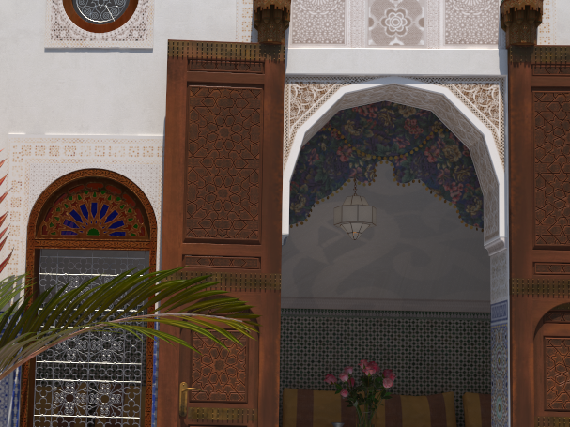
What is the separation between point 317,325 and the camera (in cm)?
626

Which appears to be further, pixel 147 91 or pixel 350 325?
pixel 350 325

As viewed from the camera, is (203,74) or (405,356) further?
(405,356)

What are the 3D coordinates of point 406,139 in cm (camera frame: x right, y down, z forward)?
(62, -38, 443)

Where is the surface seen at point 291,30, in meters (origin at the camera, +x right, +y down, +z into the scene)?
(0.03, -0.90, 4.23)

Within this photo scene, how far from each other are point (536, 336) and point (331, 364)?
247cm

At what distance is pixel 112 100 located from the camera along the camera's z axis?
4.13 meters

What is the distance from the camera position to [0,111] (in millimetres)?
4090

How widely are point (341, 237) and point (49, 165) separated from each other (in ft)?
9.42

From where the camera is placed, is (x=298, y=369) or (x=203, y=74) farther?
(x=298, y=369)

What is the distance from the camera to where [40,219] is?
4012mm

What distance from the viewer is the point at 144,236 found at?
13.2 ft

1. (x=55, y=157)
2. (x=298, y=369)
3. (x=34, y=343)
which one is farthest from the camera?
(x=298, y=369)

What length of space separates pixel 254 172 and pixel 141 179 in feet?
1.85

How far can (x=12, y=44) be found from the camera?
4.16 m

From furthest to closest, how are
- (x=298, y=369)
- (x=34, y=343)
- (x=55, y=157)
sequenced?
(x=298, y=369) > (x=55, y=157) > (x=34, y=343)

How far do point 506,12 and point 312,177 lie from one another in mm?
1215

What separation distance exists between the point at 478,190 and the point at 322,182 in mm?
804

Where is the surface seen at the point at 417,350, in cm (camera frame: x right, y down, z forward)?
(100, 104, 625)

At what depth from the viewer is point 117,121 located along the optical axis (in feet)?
13.5

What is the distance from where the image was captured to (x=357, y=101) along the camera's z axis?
4362mm

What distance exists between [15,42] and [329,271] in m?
3.06

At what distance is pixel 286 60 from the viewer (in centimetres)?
418
